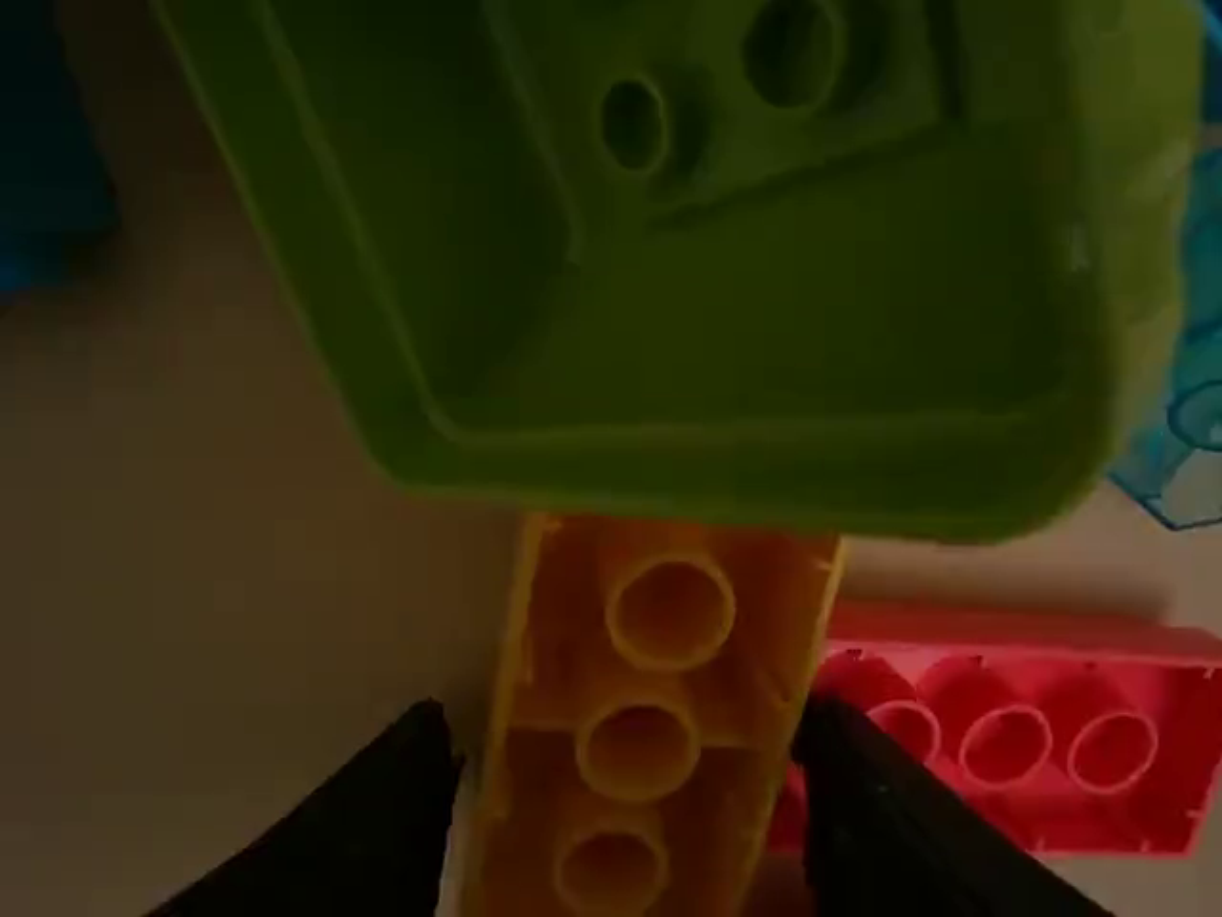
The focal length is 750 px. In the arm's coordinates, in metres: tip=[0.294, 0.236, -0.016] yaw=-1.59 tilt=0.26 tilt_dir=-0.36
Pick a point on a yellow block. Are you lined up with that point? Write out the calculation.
Yellow block: pixel (640, 751)
Going straight down, the gripper lands at: (631, 736)
Error right in the image ≈ 0.000 m
Error up in the image ≈ 0.007 m (measured in the arm's xy plane; from this camera angle, the point appears below the landing spot)
Image right, in the arm's axes = (cos(yaw), sin(yaw)) = (cos(-1.59), sin(-1.59)) = (-0.019, -1.000)
Image up, in the arm's axes = (-sin(yaw), cos(yaw)) = (1.000, -0.019)
Move = error right × image right + error up × image up = 0.000 × (-0.019, -1.000) + 0.007 × (1.000, -0.019) = (0.007, 0.000) m
Target = tip + move = (0.294, 0.236) + (0.007, 0.000) = (0.301, 0.236) m
Distance to move = √(0.007² + 0.000²) = 0.007 m
Lined up (within 0.02 m)? 0.007 < 0.02, so yes
